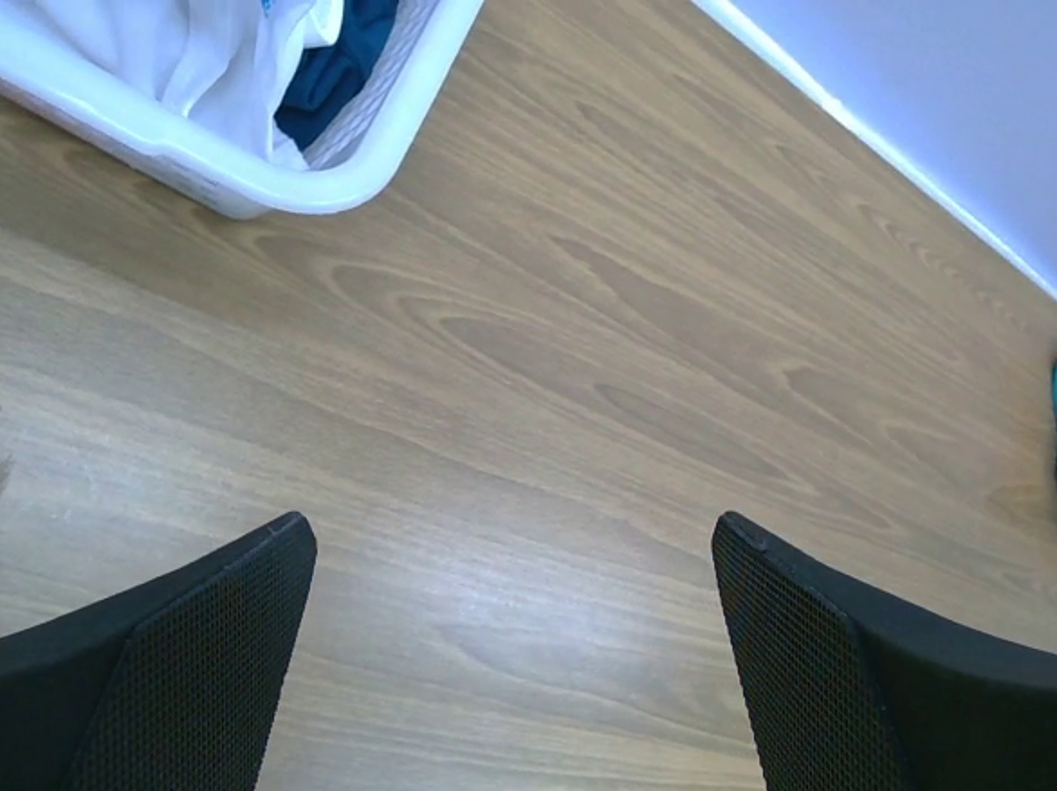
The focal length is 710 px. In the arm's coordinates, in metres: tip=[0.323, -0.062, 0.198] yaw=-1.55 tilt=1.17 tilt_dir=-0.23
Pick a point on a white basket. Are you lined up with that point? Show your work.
White basket: pixel (6, 53)
Spot straight below the gripper: (313, 567)
Error right in the picture ≈ -0.112 m
Error up in the picture ≈ 0.128 m
Picture right, in the arm's axes = (cos(yaw), sin(yaw)) = (cos(-1.55), sin(-1.55)) = (0.021, -1.000)
Picture up, in the arm's axes = (-sin(yaw), cos(yaw)) = (1.000, 0.021)
Move = error right × picture right + error up × picture up = -0.112 × (0.021, -1.000) + 0.128 × (1.000, 0.021) = (0.126, 0.115) m
New position = tip + move = (0.323, -0.062) + (0.126, 0.115) = (0.449, 0.053) m
Distance to move = √(0.126² + 0.115²) = 0.171 m
Lined up (within 0.02 m)? 0.171 ≥ 0.02, so no
